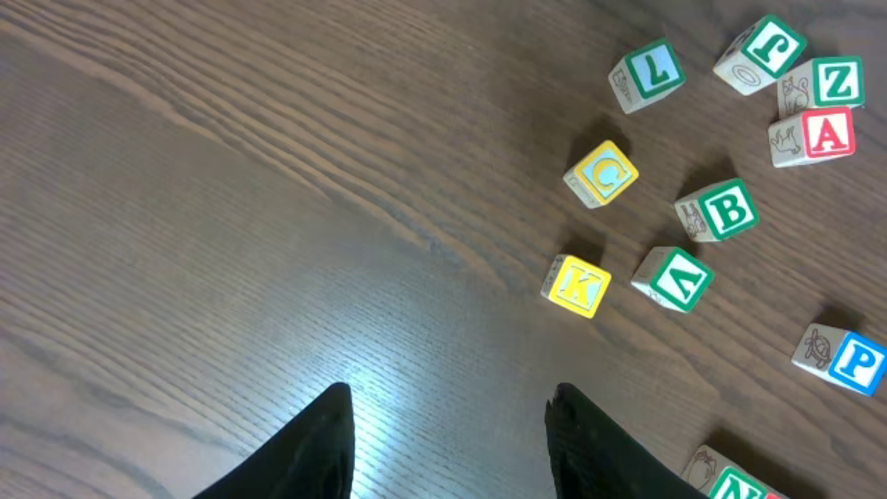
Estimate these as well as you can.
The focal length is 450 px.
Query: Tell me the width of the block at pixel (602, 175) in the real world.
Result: about 3.6 cm
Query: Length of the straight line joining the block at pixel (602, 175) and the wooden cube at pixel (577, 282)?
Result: about 6.7 cm
